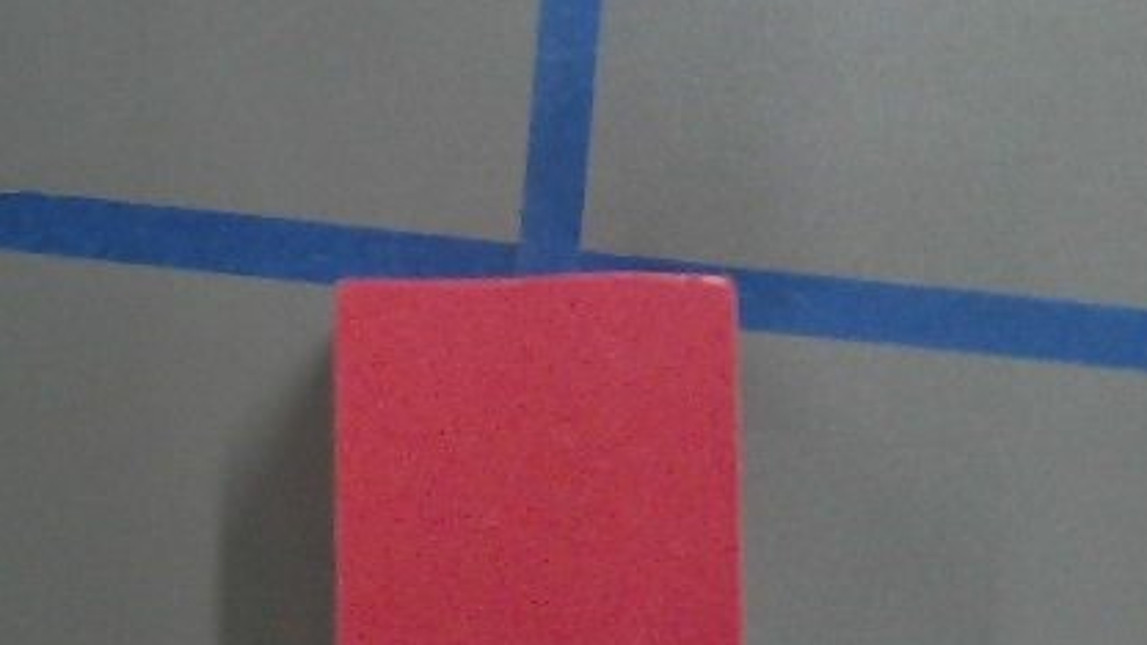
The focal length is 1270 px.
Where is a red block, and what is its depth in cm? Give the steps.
Pixel: (539, 428)
Opposite edges: (338, 483), (738, 475)
Size in pixels = sqrt((738 - 338)**2 + (483 - 475)**2) = 400 px
Physical size ~ 5.3 cm
Depth = focal length * physical size / size in pixels = 1270 * 5.3 / 400 = 16.8 cm
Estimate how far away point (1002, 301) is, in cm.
21.7
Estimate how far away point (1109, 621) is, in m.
0.215
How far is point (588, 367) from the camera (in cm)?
16.8
